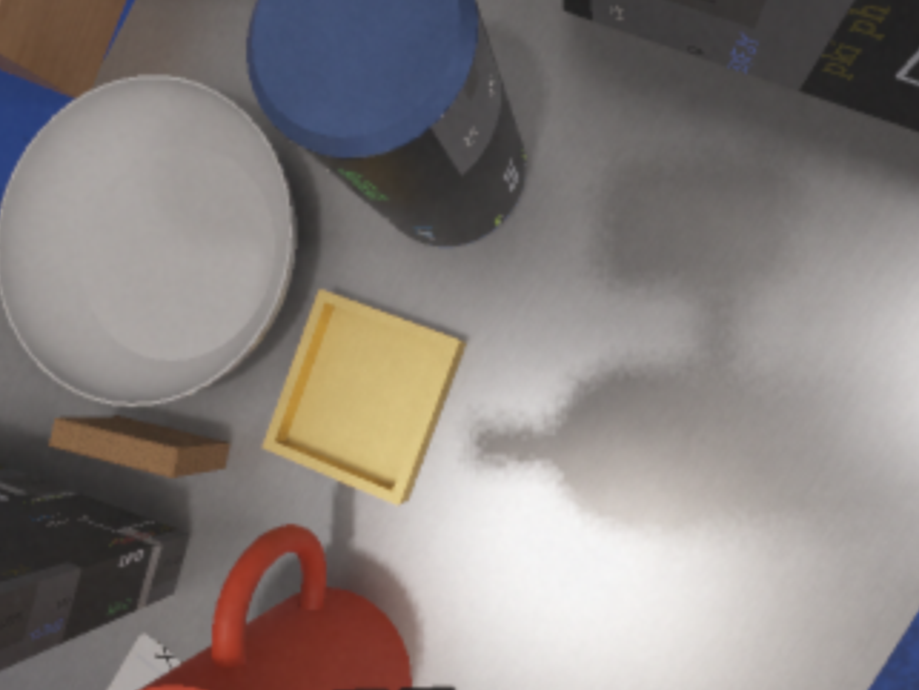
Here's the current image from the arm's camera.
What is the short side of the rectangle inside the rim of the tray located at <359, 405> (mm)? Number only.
56
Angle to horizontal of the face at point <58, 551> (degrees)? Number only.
90
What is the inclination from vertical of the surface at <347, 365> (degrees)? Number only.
90
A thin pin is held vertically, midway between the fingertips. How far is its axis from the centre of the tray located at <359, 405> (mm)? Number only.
85
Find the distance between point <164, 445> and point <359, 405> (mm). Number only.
79
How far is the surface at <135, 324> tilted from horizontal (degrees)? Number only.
0
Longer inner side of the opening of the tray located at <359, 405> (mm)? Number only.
63
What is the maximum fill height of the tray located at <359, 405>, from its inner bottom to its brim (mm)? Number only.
11
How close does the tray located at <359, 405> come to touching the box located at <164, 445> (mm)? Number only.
23
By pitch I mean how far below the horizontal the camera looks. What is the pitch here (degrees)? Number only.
77
